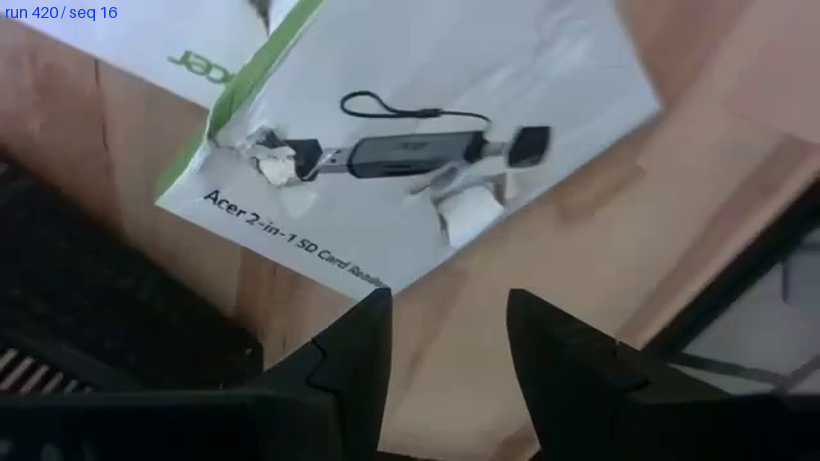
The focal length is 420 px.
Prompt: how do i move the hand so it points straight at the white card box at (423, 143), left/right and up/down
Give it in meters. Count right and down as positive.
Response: (-0.007, -0.038)

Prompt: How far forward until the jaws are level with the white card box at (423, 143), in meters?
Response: 0.039

